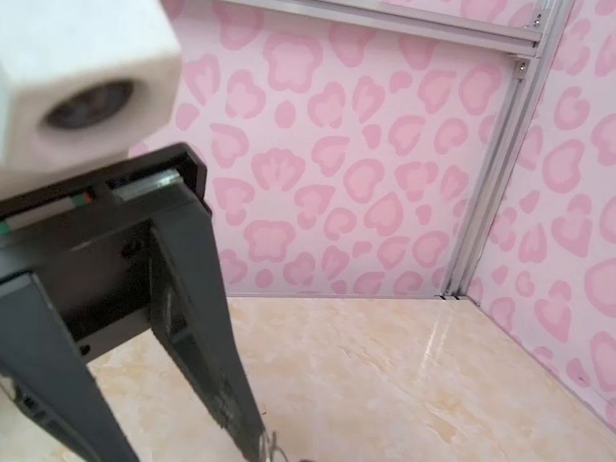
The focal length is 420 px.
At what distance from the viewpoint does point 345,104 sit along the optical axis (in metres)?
0.68

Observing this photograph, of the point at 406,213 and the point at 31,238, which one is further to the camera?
the point at 406,213

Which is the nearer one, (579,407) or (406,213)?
(579,407)

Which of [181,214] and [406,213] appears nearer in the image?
[181,214]

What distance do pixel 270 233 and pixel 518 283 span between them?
41.3cm

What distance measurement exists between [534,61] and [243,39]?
17.46 inches

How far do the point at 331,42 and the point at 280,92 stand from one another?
0.10 meters

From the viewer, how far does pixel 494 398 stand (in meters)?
0.54

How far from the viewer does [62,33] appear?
0.07 m

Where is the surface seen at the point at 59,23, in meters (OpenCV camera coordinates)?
(-0.039, -0.030, 0.065)

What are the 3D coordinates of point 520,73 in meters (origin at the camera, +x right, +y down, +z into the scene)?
(0.327, -0.226, 0.724)

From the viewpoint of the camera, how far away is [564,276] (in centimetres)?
65.4

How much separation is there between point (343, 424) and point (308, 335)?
0.505 feet

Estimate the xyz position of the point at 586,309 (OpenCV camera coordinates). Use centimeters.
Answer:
(37.8, 10.4, 61.8)

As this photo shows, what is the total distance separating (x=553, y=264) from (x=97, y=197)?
0.69m

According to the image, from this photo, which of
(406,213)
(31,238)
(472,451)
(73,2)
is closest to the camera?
(73,2)

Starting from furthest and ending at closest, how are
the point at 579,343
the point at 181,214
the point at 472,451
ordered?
the point at 579,343 > the point at 472,451 > the point at 181,214

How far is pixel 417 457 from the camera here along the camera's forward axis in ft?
1.41

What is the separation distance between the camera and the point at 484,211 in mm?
781

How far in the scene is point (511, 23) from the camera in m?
0.71

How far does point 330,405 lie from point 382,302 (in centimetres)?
26.7

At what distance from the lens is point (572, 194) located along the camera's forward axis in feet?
2.15

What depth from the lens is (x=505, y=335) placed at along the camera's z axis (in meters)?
0.69
